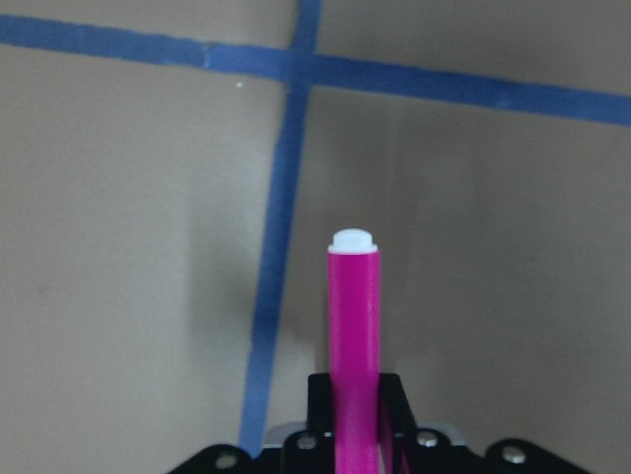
Range to point (x=362, y=111)?
=> 7 inches
what is distance of point (x=557, y=39) to the camera
=> 6 inches
What's the camera depth reading for point (x=238, y=144)?
=> 7 inches
What's the distance between point (x=590, y=301) and point (x=238, y=144)?
=> 6 inches
